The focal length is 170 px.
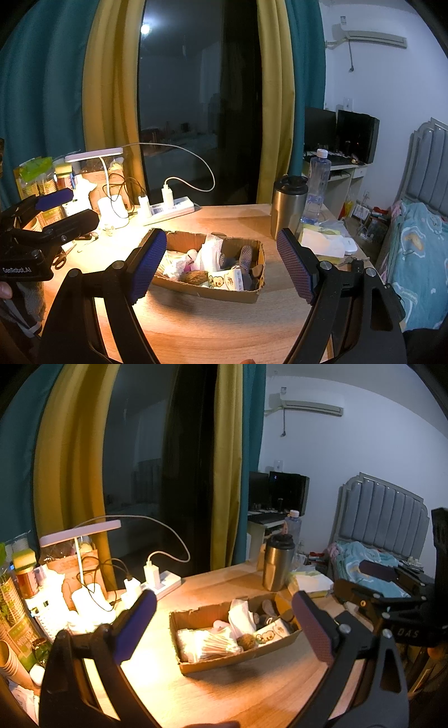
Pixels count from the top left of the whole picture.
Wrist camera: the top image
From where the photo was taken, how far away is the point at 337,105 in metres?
1.480

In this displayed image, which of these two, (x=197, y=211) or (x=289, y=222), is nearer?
(x=289, y=222)

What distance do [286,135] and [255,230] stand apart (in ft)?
2.236

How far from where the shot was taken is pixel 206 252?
345 millimetres

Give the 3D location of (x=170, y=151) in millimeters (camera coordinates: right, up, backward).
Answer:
(-262, 164, -848)

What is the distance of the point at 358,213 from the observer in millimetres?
1493

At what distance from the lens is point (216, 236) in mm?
362

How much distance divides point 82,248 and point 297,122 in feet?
3.875

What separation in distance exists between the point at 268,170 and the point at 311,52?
47.17 inches

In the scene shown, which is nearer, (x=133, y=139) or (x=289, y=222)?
(x=289, y=222)

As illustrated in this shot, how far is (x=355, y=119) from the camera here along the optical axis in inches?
47.09

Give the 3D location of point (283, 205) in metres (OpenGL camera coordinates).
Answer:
(0.147, -0.054, -0.382)

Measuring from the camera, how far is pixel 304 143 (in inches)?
50.55

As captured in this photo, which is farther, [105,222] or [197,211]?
[197,211]

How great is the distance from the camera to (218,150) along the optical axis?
3.373ft

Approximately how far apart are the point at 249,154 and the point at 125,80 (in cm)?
84.3

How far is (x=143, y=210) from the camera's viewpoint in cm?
48.5

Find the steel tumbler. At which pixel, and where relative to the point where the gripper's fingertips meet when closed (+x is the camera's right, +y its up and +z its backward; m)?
(288,204), offset (0.155, -0.013, -0.243)
